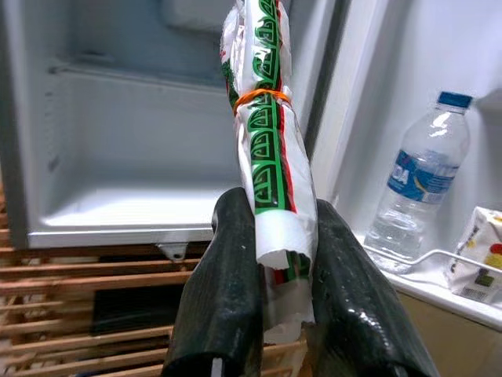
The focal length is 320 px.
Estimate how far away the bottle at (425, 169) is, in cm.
35.0
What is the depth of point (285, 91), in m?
0.102
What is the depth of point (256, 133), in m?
0.082
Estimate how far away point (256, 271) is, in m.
0.061
